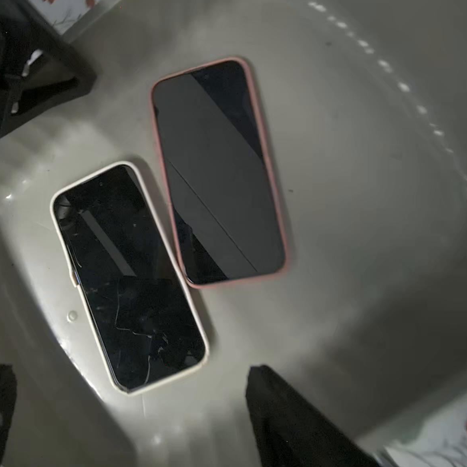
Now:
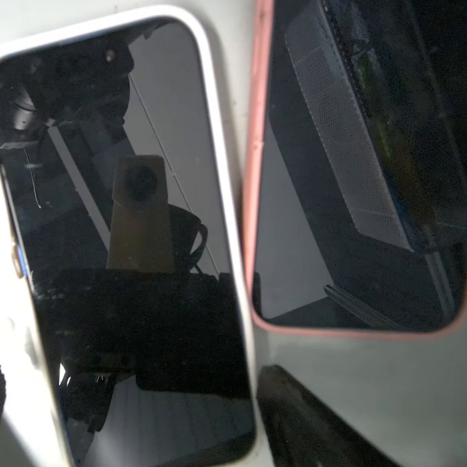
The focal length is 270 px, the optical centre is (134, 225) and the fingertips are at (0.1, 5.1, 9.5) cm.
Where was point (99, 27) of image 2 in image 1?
[94, 174]
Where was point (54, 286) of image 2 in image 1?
[92, 286]
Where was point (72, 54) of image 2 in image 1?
[86, 186]
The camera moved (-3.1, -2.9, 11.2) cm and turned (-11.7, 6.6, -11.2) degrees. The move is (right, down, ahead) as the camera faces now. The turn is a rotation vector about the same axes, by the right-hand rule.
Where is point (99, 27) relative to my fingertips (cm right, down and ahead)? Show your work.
Same point in image 1: (94, 174)
Lens distortion: small, but non-square pixels can throw off triangulation
Estimated depth ≈ 8.9 cm
Right of the camera ≈ -1.2 cm
Down from the camera ≈ -6.1 cm
Offset = (right, down, depth) − fingertips = (-1.2, -6.1, 8.9) − (0.1, 5.1, 9.5) = (-1.3, -11.2, -0.6) cm
Between the fingers? no
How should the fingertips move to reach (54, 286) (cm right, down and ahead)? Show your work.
Same point in image 1: (92, 286)
Lens distortion: small, but non-square pixels can throw off triangulation
Estimated depth ≈ 10.1 cm
Right of the camera ≈ -3.0 cm
Down from the camera ≈ 2.1 cm
Offset = (right, down, depth) − fingertips = (-3.0, 2.1, 10.1) − (0.1, 5.1, 9.5) = (-3.1, -3.0, 0.6) cm
Between the fingers? no
